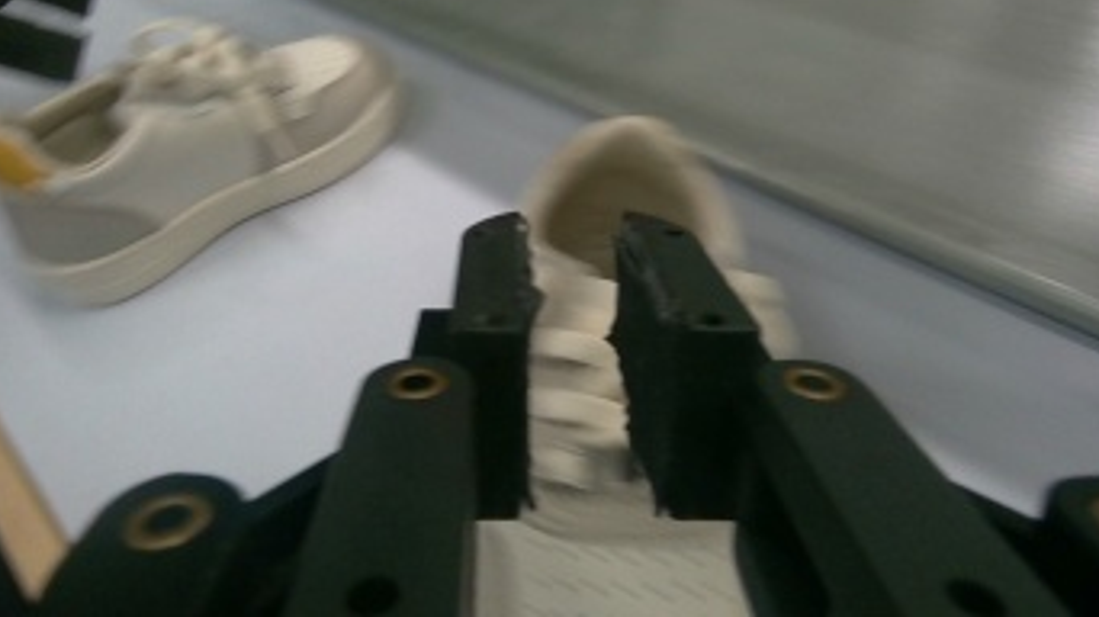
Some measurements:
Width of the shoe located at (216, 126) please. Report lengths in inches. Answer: Around 3.1 in
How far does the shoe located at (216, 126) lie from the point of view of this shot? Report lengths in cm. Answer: Around 26.3 cm
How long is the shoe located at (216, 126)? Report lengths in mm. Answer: Around 148 mm
